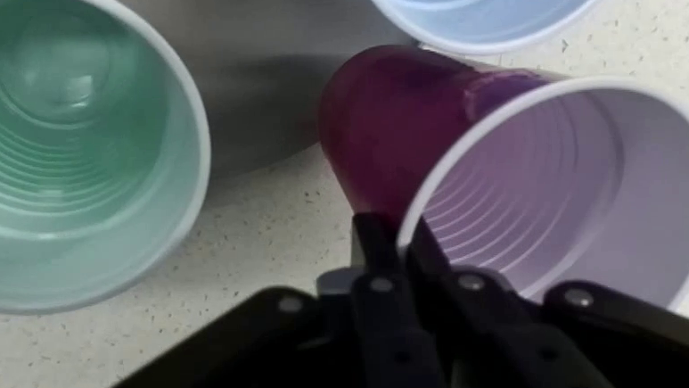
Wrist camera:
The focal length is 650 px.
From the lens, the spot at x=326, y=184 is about 0.325 m away.
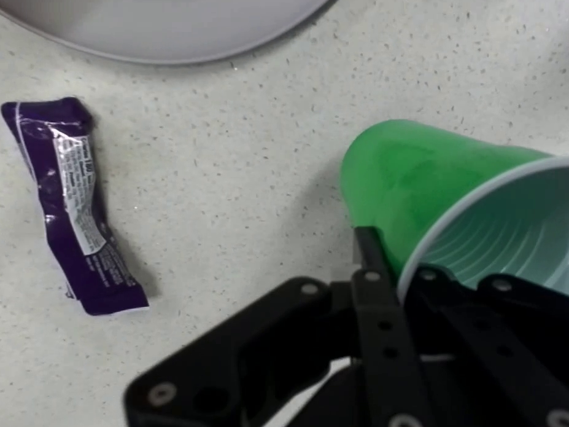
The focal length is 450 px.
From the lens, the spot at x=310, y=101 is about 0.279 m away.
